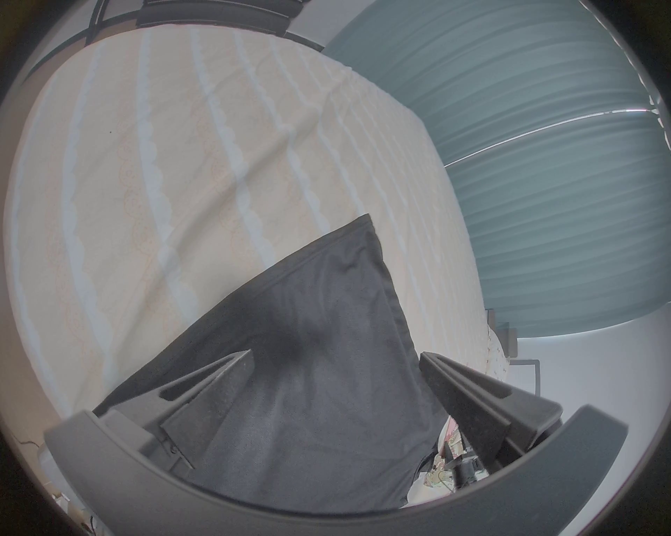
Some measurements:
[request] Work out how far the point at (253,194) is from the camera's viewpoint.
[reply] Roughly 6.0 inches from the viewpoint.
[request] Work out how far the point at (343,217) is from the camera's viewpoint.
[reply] Roughly 8.9 inches from the viewpoint.
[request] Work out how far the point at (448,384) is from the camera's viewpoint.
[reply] Roughly 2.4 inches from the viewpoint.
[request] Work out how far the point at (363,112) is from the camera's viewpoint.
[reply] Roughly 13.5 inches from the viewpoint.
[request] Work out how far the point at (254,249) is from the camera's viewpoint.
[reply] Roughly 5.8 inches from the viewpoint.
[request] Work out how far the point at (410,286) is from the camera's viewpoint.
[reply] Roughly 12.3 inches from the viewpoint.
